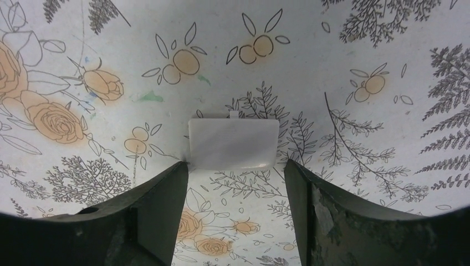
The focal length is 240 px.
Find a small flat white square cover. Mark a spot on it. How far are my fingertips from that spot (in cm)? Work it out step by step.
Where the fingertips would meet: at (235, 165), depth ≈ 14.9 cm
Small flat white square cover: at (233, 143), depth ≈ 13.7 cm
Forward = object depth − fingertip depth = 13.7 − 14.9 = -1.2 cm
Right of the fingertips ≈ -0.2 cm
Down from the fingertips ≈ -1.4 cm
Total distance = √(forward² + right² + down²) = √((-1.2)² + (-0.2)² + (-1.4)²) = 1.9 cm
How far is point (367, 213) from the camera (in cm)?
6.6
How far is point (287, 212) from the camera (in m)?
0.177
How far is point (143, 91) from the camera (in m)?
0.121
